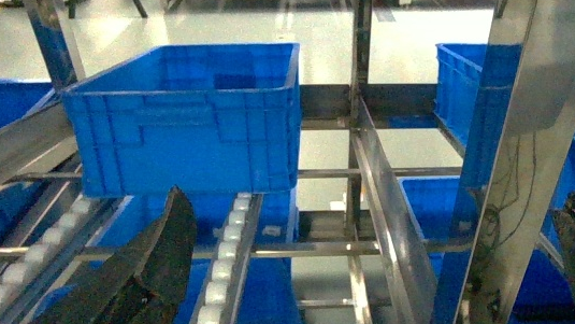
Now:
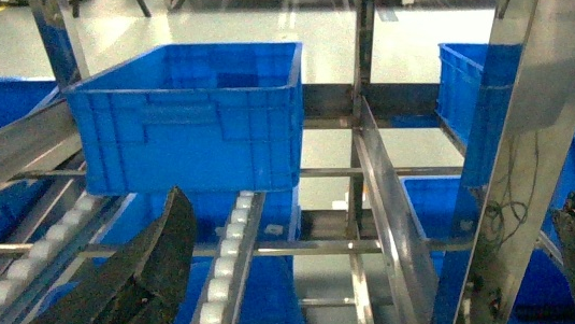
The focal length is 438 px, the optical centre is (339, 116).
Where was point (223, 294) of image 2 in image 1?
[220, 297]
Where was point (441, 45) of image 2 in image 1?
[438, 46]
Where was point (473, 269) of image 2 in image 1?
[472, 270]
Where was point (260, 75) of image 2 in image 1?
[257, 76]
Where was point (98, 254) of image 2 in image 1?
[94, 257]
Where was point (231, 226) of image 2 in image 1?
[229, 228]
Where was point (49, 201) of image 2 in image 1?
[46, 204]
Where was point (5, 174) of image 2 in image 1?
[1, 177]
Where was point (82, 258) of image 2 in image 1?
[78, 262]
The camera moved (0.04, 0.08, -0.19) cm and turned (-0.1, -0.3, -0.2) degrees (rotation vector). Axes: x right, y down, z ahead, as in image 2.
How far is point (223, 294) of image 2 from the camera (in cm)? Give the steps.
Same point in image 1: (220, 297)
Lens distortion: small
With the camera's turn undone = (220, 297) rotated by (0.1, 0.3, 0.2) degrees = (222, 295)
Disparity in x = 222 - 223 = -1 px, too small to triangulate
Depth by eye ≈ 46.5 cm
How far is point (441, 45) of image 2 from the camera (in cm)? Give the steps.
Same point in image 1: (438, 46)
Lens distortion: small
With the camera's turn undone = (438, 46) rotated by (0.1, 0.3, 0.2) degrees = (441, 45)
Disparity in x = 441 - 441 = 0 px, too small to triangulate
Depth by eye ≈ 100.4 cm
